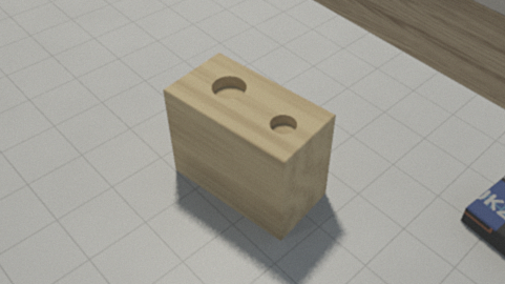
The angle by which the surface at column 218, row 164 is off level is 90°.
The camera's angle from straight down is 44°.
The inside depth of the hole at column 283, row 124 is 0.6 cm.
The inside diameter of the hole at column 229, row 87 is 1.9 cm.
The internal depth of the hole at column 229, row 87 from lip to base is 0.7 cm.
